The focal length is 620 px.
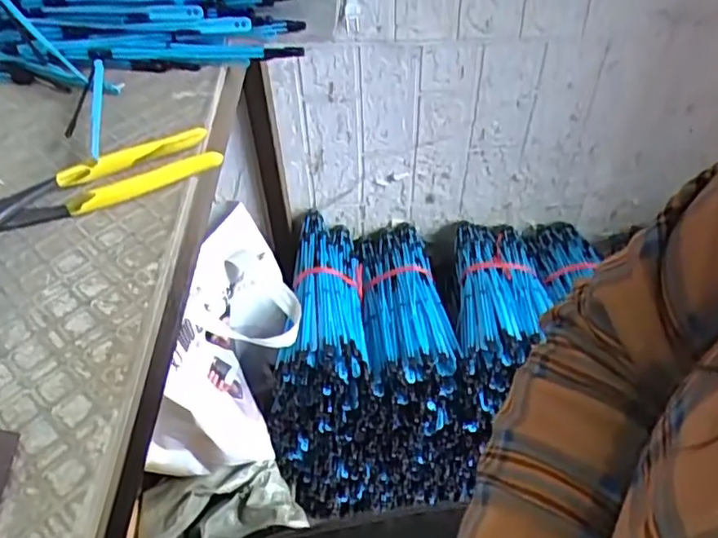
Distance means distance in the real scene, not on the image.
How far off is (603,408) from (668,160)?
0.688 metres

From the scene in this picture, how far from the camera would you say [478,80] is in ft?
2.604

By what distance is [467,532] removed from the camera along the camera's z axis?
1.012 feet

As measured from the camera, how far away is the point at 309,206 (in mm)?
973

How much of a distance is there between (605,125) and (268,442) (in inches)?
24.61

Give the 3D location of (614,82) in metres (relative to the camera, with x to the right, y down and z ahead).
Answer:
(0.313, -0.228, 0.762)

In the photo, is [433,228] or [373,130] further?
[433,228]

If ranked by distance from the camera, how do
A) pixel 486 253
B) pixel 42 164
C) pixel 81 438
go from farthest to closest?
pixel 486 253 → pixel 42 164 → pixel 81 438

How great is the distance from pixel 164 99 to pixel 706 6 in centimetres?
59.2

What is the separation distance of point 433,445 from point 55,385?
0.648m

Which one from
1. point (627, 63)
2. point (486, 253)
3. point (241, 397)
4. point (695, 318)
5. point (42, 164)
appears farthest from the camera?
point (486, 253)

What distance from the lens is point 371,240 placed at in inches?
39.43

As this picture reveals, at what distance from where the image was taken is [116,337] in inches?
13.75

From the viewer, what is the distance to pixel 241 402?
0.820 m

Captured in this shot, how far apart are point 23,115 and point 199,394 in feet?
1.288

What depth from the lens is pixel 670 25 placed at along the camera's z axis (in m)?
0.702

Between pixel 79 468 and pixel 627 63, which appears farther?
pixel 627 63

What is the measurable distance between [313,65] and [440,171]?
25.0 centimetres

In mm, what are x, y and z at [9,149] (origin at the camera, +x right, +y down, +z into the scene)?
(-268, -92, 476)

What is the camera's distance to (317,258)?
88.6 cm

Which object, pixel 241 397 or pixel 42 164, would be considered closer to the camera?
pixel 42 164

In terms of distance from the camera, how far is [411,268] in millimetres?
889

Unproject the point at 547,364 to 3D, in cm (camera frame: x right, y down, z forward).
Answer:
(10.3, 5.2, 33.8)
